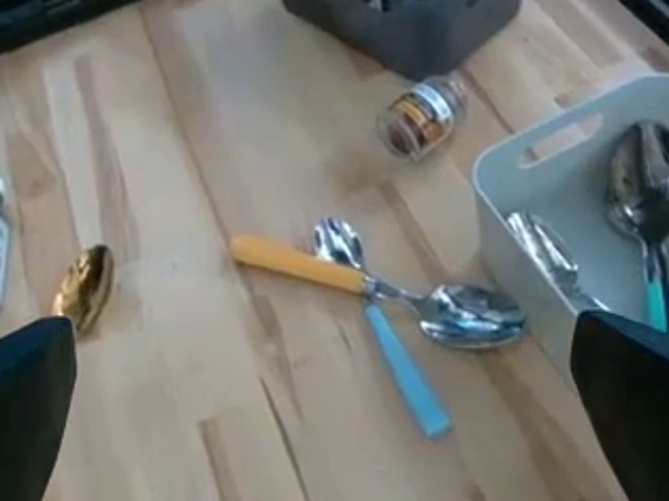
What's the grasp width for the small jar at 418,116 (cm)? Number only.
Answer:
4.0
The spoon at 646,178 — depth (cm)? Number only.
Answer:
39.0
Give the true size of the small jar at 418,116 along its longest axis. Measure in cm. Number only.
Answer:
6.3
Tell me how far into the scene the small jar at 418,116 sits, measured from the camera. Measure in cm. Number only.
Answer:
45.6
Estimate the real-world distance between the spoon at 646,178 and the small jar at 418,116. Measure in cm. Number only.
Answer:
14.1
